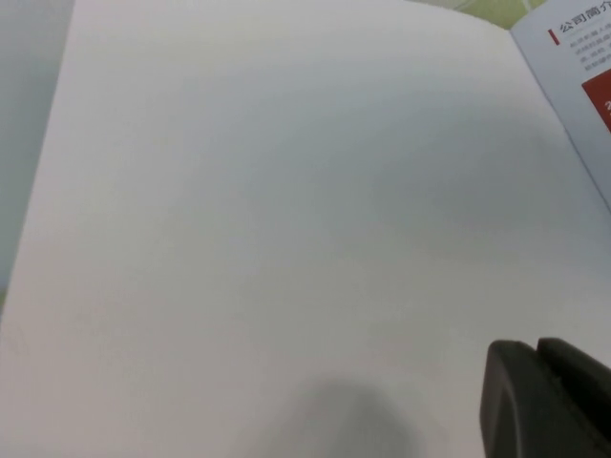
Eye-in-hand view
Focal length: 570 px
Query: Let me know the depth of the surface at 527,43. (in centimetres)
Result: approximately 33.5 cm
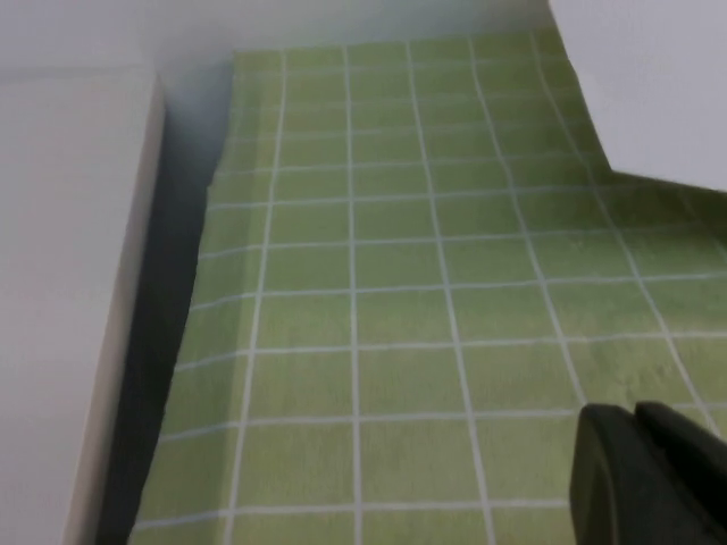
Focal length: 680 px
Query: Let me know the depth of the white box seen at 69,295. (in centimetres)
Result: approximately 35.9 cm
